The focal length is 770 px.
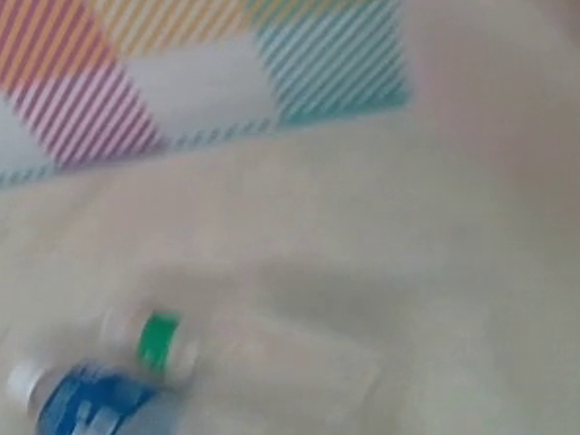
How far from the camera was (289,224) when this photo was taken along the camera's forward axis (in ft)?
1.615

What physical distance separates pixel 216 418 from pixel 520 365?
6.44 inches

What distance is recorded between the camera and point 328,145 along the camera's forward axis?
517 millimetres

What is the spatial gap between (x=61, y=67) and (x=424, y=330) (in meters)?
0.277

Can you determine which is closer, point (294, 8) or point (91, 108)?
point (294, 8)

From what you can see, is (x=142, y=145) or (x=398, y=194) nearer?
(x=398, y=194)

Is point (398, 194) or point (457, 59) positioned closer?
point (457, 59)

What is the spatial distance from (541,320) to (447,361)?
53 mm

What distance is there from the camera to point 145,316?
427 mm

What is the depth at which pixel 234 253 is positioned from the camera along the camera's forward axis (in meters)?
0.489

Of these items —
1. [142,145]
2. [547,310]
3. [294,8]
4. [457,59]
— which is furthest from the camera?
[142,145]

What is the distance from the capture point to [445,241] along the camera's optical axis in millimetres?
465

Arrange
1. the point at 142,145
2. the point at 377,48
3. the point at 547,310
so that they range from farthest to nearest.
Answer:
the point at 142,145 > the point at 377,48 > the point at 547,310

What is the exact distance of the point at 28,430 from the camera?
452 mm

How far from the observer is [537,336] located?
428 mm

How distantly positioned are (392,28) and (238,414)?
0.822 ft

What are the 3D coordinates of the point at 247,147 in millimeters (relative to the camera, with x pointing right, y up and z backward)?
(-30, 47, -529)

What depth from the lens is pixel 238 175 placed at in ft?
1.703

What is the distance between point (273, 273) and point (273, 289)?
1.1 cm

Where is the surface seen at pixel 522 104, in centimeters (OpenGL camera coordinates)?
(4.6, 2.3, -16.5)

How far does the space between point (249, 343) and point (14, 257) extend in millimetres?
187

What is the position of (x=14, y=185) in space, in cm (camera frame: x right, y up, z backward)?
(-20.7, 2.5, -55.7)

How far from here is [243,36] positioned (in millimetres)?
482
